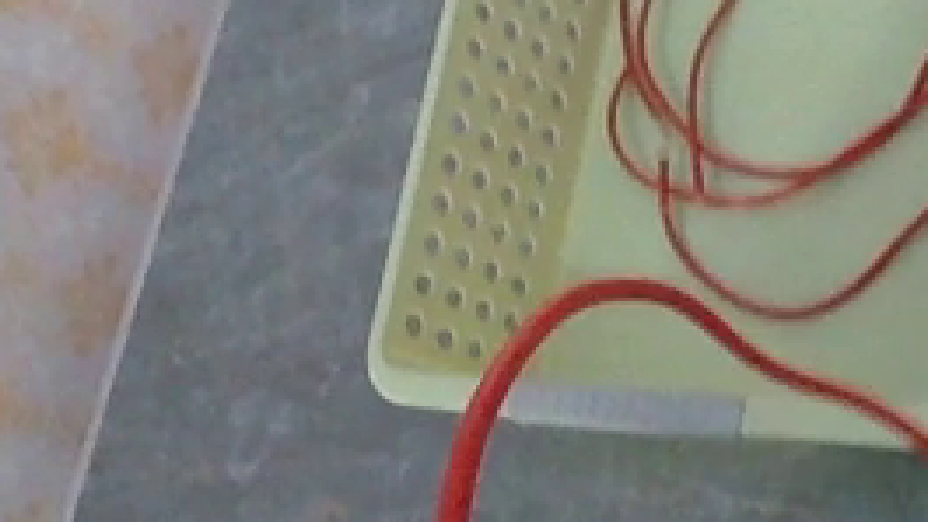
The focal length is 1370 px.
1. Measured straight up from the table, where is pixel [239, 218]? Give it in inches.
0.0 in.
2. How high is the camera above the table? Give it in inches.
15.9 in.
